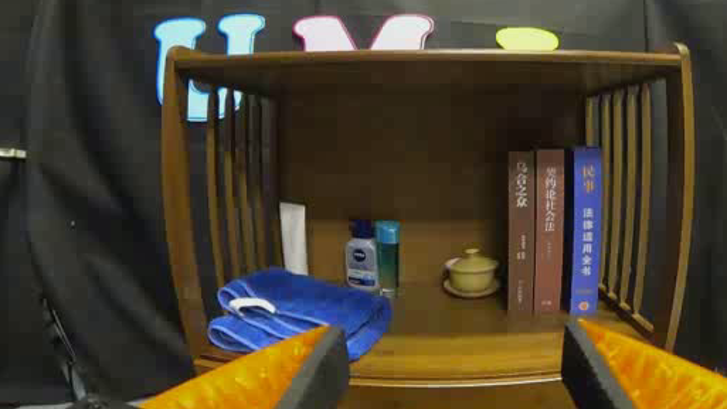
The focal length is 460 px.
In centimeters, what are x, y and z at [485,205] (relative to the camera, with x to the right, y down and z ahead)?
(20.1, 0.5, 75.4)

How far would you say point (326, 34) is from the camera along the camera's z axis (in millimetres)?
1069

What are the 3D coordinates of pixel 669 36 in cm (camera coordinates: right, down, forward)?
(78.2, -48.7, 93.2)

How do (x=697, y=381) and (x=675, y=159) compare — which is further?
(x=675, y=159)

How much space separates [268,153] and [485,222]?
386 mm

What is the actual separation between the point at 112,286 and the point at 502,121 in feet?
3.922

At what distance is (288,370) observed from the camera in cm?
12.8

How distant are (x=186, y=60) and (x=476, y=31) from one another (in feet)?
2.684

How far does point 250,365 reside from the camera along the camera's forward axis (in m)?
0.126

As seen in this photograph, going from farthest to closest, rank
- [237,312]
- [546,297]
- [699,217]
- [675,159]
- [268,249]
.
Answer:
[699,217], [268,249], [546,297], [237,312], [675,159]

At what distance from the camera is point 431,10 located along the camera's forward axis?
40.97 inches

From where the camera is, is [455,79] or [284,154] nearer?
[455,79]

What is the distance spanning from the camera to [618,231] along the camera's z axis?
0.572 m

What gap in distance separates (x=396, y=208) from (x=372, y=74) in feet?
1.058

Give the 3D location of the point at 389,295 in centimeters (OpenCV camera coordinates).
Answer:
(3.5, 16.5, 72.4)

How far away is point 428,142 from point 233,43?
25.88 inches

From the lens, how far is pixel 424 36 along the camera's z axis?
1.048m

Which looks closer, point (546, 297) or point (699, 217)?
point (546, 297)

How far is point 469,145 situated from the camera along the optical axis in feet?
2.428

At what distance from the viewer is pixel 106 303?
48.69 inches

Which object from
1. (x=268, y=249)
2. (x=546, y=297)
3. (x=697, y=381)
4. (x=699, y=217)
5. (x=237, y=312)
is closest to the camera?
(x=697, y=381)

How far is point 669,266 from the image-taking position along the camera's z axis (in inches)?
15.81

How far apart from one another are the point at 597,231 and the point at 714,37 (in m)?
0.746
